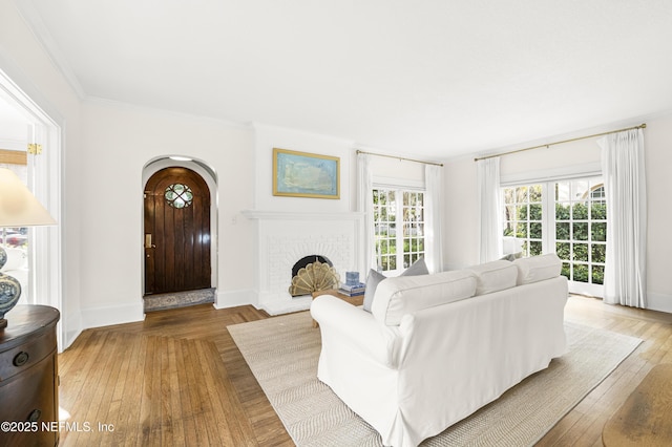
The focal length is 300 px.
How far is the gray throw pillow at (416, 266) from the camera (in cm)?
215.2
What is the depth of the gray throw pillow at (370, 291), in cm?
198.8
